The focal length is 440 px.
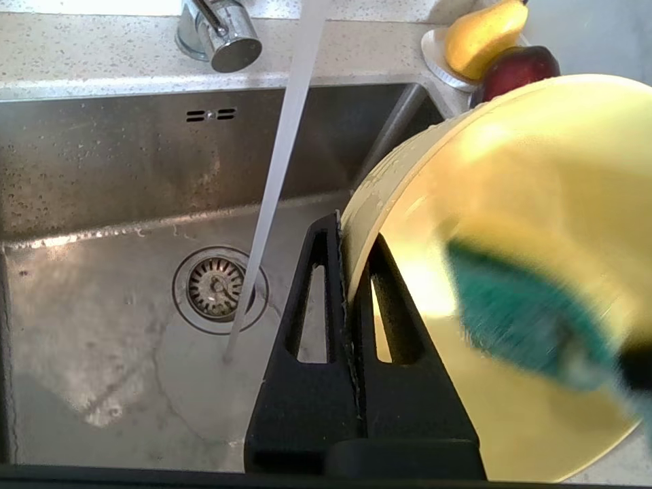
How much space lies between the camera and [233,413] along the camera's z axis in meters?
0.469

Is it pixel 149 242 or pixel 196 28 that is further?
pixel 149 242

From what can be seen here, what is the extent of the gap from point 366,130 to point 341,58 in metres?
0.095

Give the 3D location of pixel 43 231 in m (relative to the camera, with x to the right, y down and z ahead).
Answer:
(-0.324, -0.015, 0.479)

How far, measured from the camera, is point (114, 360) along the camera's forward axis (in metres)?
0.456

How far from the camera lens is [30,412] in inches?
16.03

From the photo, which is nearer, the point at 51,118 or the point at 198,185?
the point at 51,118

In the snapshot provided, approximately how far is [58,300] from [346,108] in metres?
0.388

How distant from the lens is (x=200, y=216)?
0.564 meters

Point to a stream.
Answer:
(282,169)

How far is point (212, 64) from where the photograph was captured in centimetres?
38.3

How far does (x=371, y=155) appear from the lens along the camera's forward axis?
0.593m

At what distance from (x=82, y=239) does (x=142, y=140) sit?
0.539 feet

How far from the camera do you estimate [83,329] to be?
0.460m

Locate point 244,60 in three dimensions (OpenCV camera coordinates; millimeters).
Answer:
(-75, -170, 402)

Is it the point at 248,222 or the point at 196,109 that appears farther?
the point at 248,222

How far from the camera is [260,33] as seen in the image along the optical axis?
0.470 meters

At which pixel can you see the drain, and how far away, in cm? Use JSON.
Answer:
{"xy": [219, 289], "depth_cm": 53.3}

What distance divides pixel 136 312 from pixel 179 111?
0.231 meters
